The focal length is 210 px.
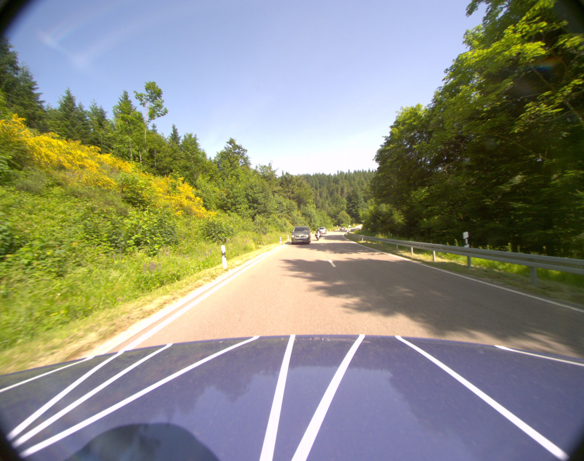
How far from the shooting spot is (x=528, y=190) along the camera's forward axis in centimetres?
1160

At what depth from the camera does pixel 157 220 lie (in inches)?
460

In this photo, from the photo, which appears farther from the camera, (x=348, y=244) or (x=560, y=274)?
(x=348, y=244)

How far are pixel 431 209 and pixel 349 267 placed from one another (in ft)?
52.2

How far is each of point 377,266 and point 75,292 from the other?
33.1 feet

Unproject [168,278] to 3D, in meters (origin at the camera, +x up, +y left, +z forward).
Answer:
(-1.60, 4.34, 7.16)

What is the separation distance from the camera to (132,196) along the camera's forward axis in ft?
50.1

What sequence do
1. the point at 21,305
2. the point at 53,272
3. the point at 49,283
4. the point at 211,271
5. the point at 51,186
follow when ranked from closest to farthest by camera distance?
1. the point at 21,305
2. the point at 49,283
3. the point at 53,272
4. the point at 211,271
5. the point at 51,186

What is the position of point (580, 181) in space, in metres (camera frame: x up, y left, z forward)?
(2.06, -11.45, 8.17)

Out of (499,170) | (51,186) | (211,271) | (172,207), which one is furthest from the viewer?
(172,207)

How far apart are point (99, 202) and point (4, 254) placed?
25.2 feet

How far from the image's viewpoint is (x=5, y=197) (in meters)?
9.10

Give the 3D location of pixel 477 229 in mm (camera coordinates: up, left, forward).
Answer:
(167, -11005, 12203)

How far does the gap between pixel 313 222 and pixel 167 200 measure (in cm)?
4937

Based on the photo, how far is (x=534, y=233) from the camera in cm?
991

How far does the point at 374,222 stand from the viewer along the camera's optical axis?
40638 millimetres

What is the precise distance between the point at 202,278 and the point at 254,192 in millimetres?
33213

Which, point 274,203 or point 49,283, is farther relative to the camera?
point 274,203

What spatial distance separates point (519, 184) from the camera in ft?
32.8

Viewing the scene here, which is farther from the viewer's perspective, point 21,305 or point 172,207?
point 172,207

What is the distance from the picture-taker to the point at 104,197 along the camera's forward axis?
1260 centimetres

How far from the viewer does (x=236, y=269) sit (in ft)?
29.4

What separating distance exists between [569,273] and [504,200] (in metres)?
8.36
